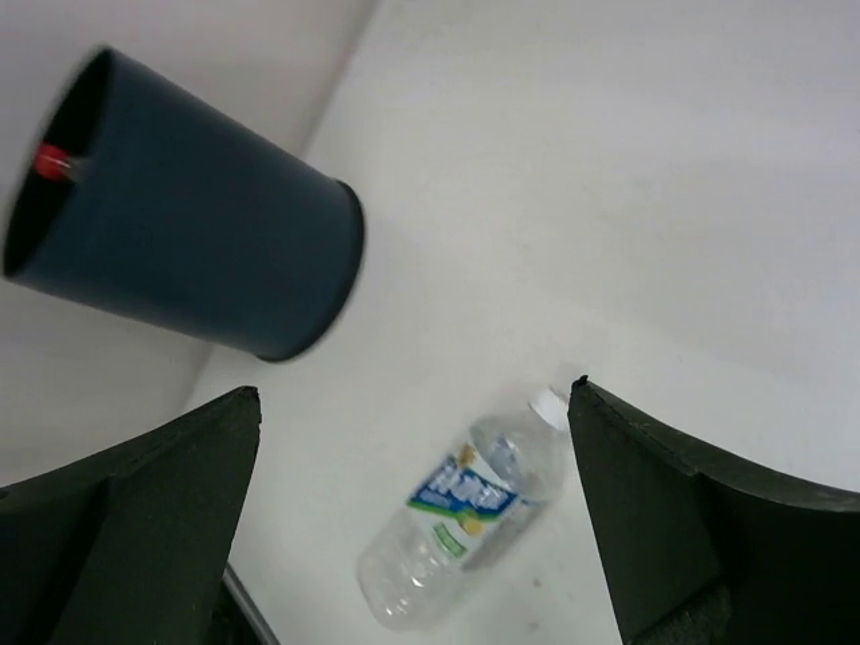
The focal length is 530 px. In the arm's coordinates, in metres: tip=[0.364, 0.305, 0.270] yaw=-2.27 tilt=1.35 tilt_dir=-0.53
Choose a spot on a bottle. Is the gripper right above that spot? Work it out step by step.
Bottle: pixel (500, 476)
Going straight down, the gripper lands at: (661, 485)
Error right in the image ≈ -0.078 m
Error up in the image ≈ 0.006 m
Image right, in the arm's axes = (cos(yaw), sin(yaw)) = (cos(-2.27), sin(-2.27)) = (-0.644, -0.765)
Image up, in the arm's axes = (-sin(yaw), cos(yaw)) = (0.765, -0.644)
Move = error right × image right + error up × image up = -0.078 × (-0.644, -0.765) + 0.006 × (0.765, -0.644) = (0.055, 0.056) m
Goal = tip + move = (0.364, 0.305) + (0.055, 0.056) = (0.419, 0.361) m
Distance to move = √(0.055² + 0.056²) = 0.078 m
Lined up (within 0.02 m)? 0.078 ≥ 0.02, so no
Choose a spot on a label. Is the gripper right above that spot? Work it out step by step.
Label: pixel (466, 511)
Going straight down, the gripper lands at: (661, 485)
Error right in the image ≈ -0.103 m
Error up in the image ≈ -0.012 m
Image right, in the arm's axes = (cos(yaw), sin(yaw)) = (cos(-2.27), sin(-2.27)) = (-0.644, -0.765)
Image up, in the arm's axes = (-sin(yaw), cos(yaw)) = (0.765, -0.644)
Move = error right × image right + error up × image up = -0.103 × (-0.644, -0.765) + (-0.012) × (0.765, -0.644) = (0.057, 0.087) m
Goal = tip + move = (0.364, 0.305) + (0.057, 0.087) = (0.421, 0.392) m
Distance to move = √(0.057² + 0.087²) = 0.104 m
Lined up (within 0.02 m)? 0.104 ≥ 0.02, so no
